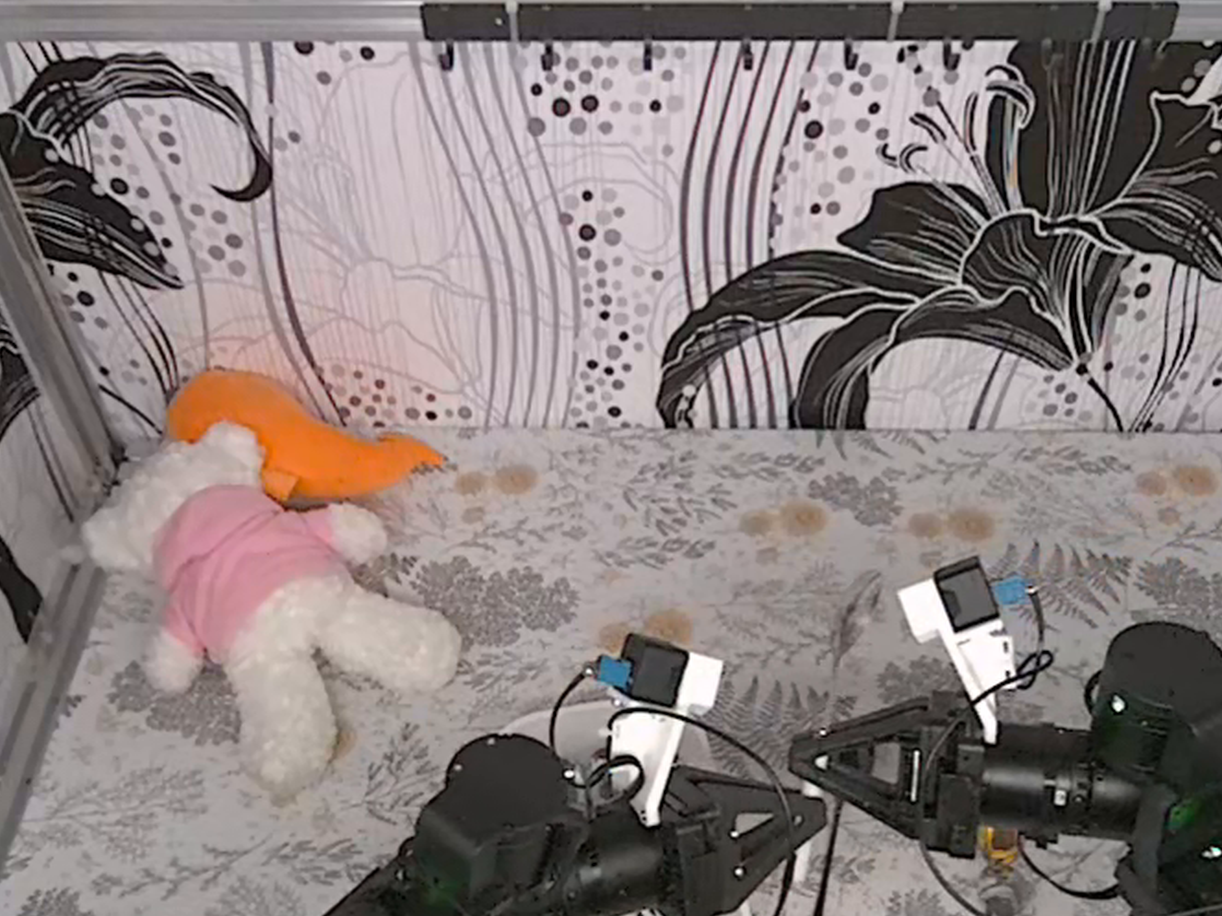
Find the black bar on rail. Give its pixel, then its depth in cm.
(472, 24), 93.7 cm
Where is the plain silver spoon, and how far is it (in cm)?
(1001, 896), 94.9 cm
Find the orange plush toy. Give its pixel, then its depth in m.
(308, 461), 1.160 m
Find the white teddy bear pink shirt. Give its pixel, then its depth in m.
(258, 583), 1.030 m
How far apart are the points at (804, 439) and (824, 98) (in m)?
0.326
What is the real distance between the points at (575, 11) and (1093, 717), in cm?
59.2
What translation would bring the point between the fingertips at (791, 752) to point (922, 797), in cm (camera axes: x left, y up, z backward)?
-6.5, -1.8, 3.8
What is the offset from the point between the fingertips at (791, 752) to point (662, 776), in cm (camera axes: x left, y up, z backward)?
7.1, -0.5, 5.7
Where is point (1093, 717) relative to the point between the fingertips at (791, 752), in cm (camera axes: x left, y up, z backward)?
-14.4, 2.7, 7.2
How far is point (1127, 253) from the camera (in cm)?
112.9
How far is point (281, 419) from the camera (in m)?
1.159
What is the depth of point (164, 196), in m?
1.070
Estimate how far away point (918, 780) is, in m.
0.703
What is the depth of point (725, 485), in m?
1.216
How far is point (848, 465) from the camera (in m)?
1.228
